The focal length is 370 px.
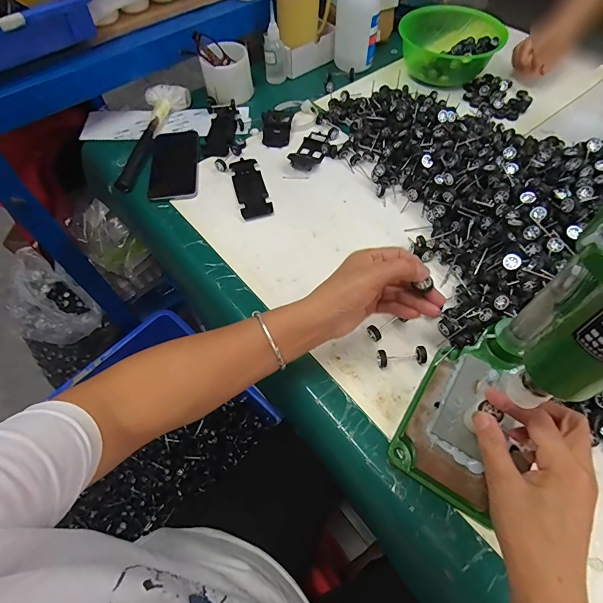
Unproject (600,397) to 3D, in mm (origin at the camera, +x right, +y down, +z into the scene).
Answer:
(308, 99, 379)

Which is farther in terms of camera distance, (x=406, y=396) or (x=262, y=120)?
(x=262, y=120)

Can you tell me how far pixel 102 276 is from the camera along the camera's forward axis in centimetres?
93.8

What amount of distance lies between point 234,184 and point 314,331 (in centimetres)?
33.3

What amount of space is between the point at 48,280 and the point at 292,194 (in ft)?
3.21

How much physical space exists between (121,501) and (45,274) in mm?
720

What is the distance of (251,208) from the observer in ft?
1.81

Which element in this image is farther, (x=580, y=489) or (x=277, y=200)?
(x=277, y=200)

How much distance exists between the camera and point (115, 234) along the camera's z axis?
2.707 feet

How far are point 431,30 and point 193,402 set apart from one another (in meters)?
0.85

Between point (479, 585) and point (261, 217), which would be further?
point (261, 217)

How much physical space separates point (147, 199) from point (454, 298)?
0.47 meters

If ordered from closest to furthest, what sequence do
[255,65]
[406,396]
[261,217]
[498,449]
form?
[498,449], [406,396], [261,217], [255,65]

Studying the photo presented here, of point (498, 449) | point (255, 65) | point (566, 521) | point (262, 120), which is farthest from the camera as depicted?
point (255, 65)

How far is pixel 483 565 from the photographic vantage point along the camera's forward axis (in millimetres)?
323

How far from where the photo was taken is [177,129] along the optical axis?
26.07 inches

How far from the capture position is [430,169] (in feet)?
1.76

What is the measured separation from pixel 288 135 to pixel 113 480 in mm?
1002

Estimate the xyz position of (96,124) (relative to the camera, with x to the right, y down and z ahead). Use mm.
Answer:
(-384, -331, 690)

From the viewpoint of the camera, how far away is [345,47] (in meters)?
0.73

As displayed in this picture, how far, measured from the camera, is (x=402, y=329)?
0.45 metres

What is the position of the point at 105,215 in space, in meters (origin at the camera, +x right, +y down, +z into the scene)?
(-0.428, -0.187, 0.804)

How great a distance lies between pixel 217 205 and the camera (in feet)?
1.82
